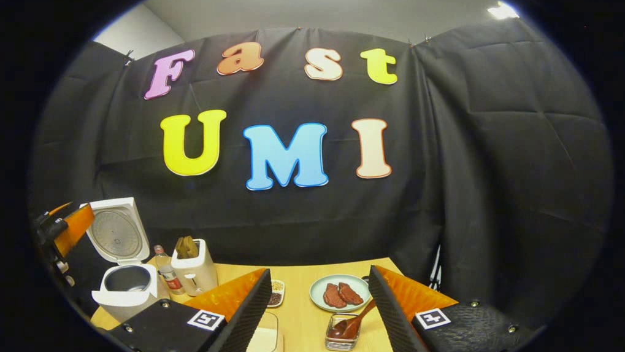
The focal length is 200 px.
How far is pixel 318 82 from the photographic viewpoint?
0.838 m

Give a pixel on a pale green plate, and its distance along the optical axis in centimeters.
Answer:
(338, 293), 51.3 centimeters

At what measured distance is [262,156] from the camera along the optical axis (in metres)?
0.805

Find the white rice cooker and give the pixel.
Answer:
(124, 287)

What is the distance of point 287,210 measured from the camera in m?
0.823

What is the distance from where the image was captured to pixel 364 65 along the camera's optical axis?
0.880 m

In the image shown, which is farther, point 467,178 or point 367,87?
point 367,87

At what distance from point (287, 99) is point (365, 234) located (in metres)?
0.770

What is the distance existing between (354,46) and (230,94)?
0.747m

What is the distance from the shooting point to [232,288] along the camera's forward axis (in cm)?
10.1

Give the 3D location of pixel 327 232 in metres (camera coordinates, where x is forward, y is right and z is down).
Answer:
(0.836, 0.067, 0.281)

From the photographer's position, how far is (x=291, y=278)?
2.081 feet

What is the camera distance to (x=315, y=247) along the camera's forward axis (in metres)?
0.832

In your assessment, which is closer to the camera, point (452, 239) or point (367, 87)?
point (452, 239)

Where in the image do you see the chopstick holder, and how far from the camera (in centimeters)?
(342, 336), 28.2 centimeters

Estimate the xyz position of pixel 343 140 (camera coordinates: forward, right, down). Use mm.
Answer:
(846, 135, -177)

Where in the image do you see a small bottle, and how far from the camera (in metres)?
(168, 275), 0.430 metres

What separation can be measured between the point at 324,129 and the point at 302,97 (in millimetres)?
197

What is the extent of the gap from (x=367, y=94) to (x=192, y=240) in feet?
3.396

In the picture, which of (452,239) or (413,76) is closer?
(452,239)

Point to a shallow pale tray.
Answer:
(264, 344)

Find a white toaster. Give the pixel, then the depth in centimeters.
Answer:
[194,269], 45.8 centimeters

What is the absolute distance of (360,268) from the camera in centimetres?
68.2
